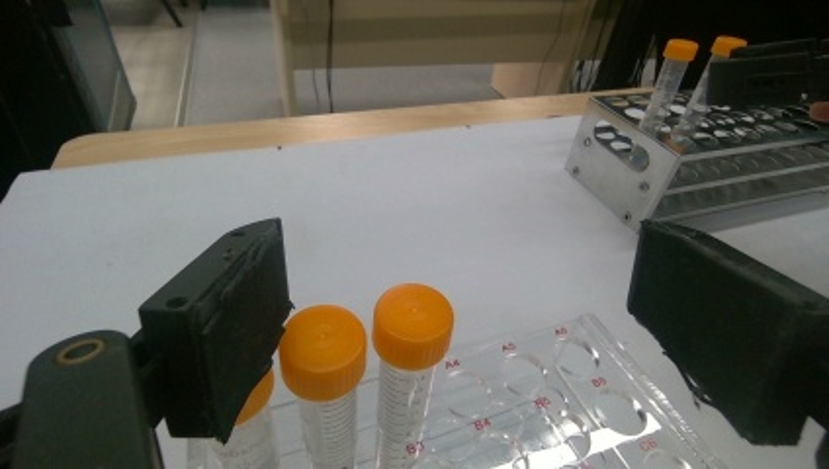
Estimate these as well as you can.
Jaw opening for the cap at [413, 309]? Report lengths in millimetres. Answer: It's about 20 mm across.
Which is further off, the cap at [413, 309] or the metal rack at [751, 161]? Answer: the metal rack
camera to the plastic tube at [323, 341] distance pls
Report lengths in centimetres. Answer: Maybe 9.9 cm.
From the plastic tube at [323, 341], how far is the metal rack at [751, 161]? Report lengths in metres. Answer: About 0.387 m apart.
